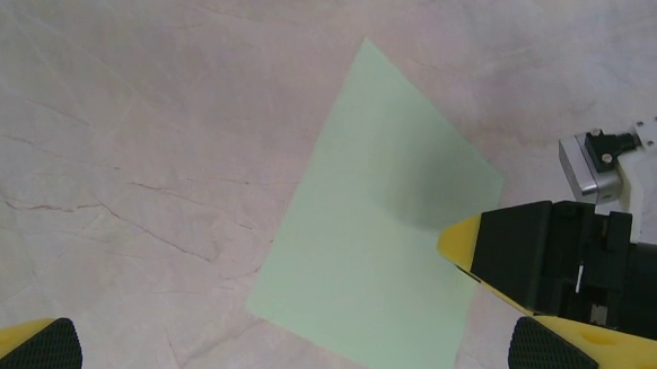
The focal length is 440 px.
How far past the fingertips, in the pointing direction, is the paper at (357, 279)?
0.155 metres
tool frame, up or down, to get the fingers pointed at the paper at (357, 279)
Down
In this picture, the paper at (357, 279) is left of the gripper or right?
Right
